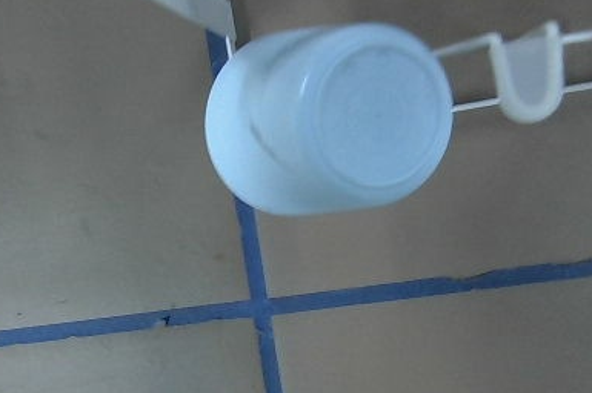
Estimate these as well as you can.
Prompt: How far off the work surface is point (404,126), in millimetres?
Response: 150 mm.

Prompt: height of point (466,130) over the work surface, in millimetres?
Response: 0 mm.

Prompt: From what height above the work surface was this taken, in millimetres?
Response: 389 mm.

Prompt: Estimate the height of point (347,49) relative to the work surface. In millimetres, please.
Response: 157 mm.

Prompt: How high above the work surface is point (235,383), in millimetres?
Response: 0 mm.

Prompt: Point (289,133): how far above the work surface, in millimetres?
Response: 159 mm.

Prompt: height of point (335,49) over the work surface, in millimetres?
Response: 157 mm.

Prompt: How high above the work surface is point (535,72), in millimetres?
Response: 155 mm.

